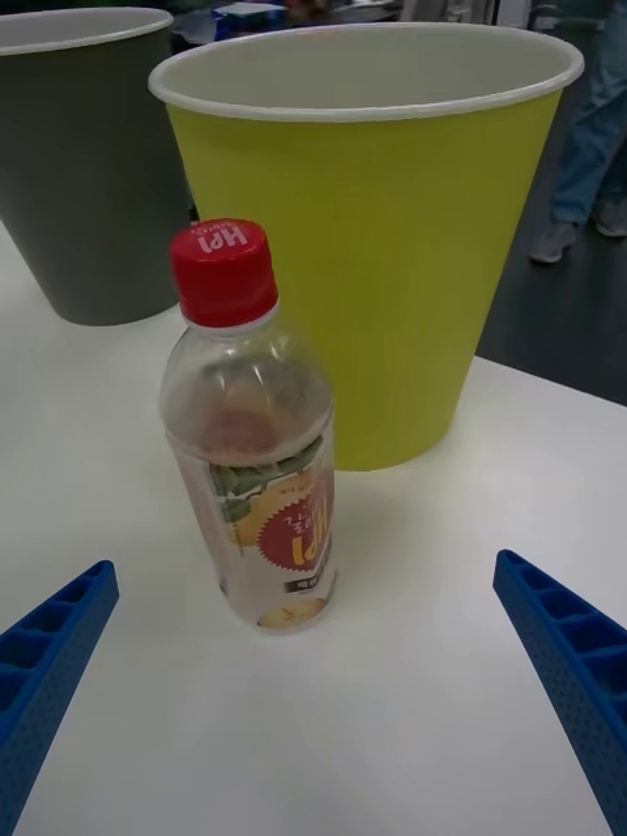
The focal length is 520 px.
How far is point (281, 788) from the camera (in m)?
0.23
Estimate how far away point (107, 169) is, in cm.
40.7
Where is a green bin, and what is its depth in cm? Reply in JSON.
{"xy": [379, 235], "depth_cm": 22.4}
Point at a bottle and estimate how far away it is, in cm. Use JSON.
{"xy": [250, 431], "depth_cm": 17.5}
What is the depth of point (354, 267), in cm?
23.7
